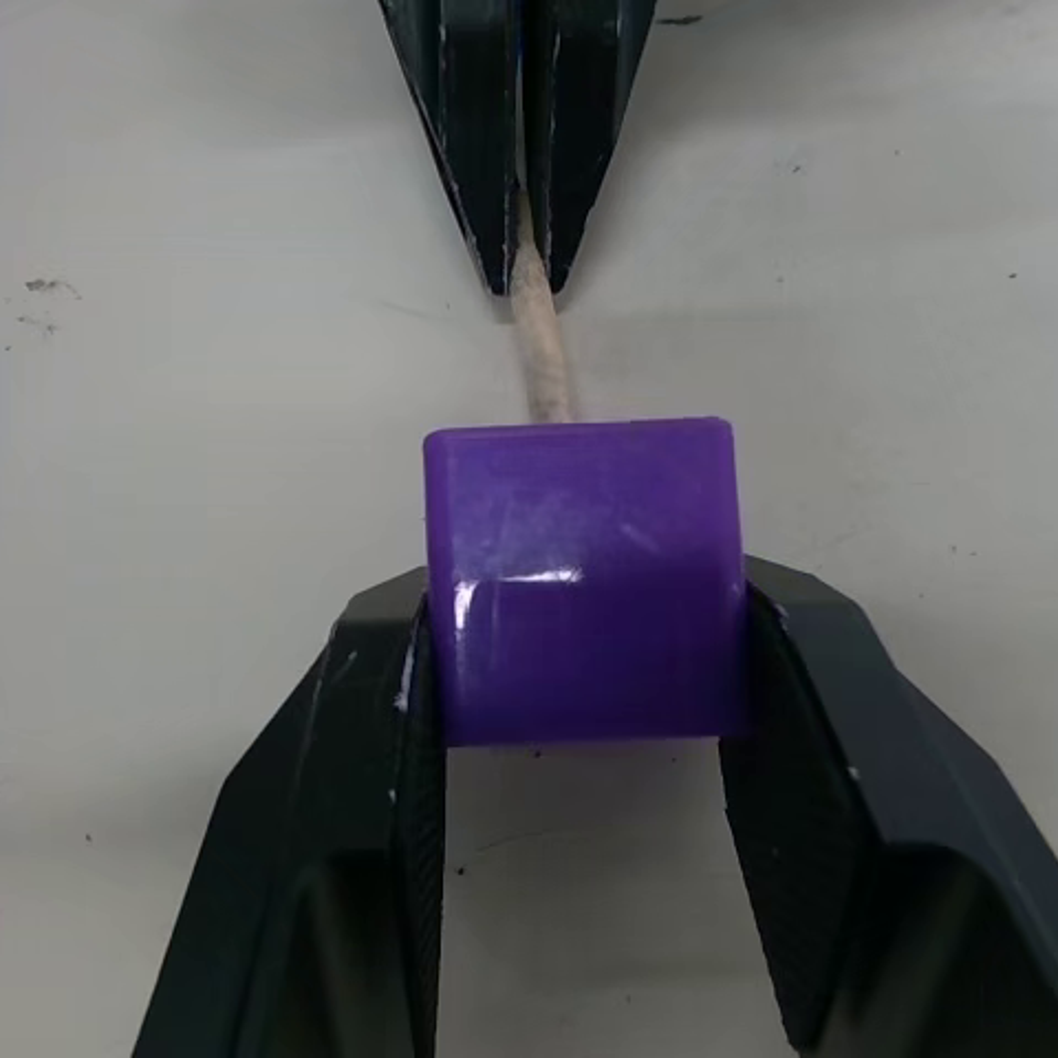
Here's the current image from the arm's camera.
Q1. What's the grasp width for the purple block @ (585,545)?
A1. Somewhere near 2.8 cm.

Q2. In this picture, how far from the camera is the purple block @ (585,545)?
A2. That's 7.9 cm.

